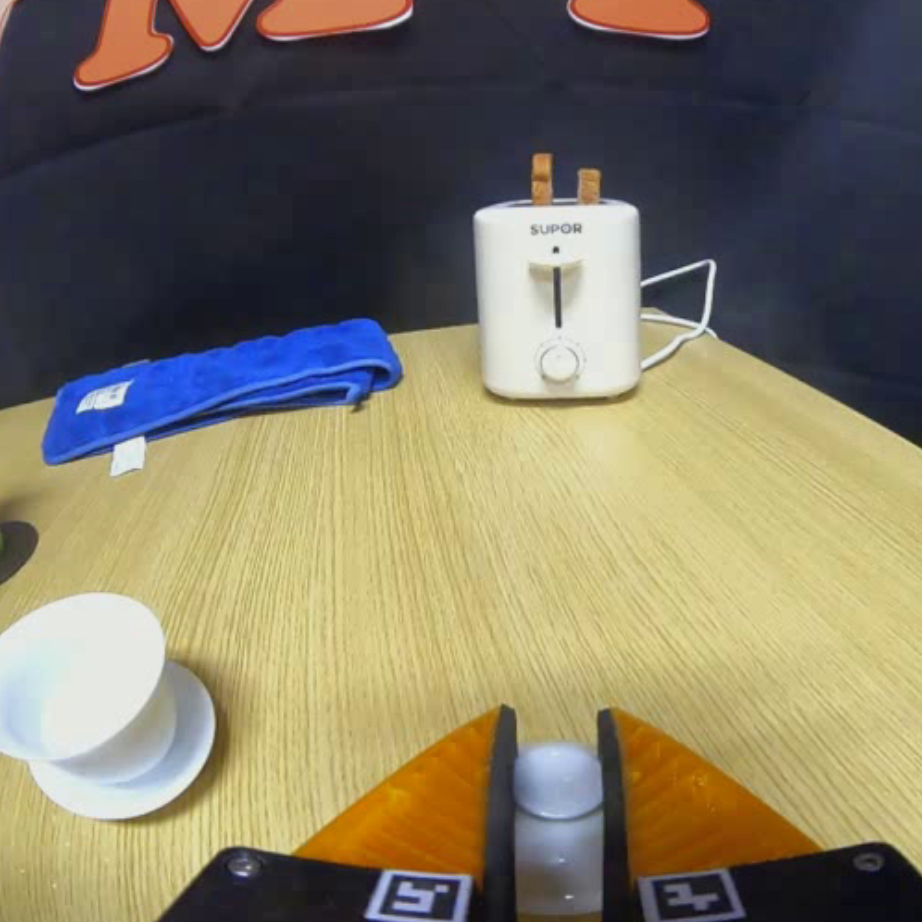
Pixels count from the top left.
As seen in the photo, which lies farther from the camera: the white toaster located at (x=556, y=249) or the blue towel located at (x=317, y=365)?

blue towel

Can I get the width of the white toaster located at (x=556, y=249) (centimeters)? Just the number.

12.9

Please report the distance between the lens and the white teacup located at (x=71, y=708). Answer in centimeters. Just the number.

13.2

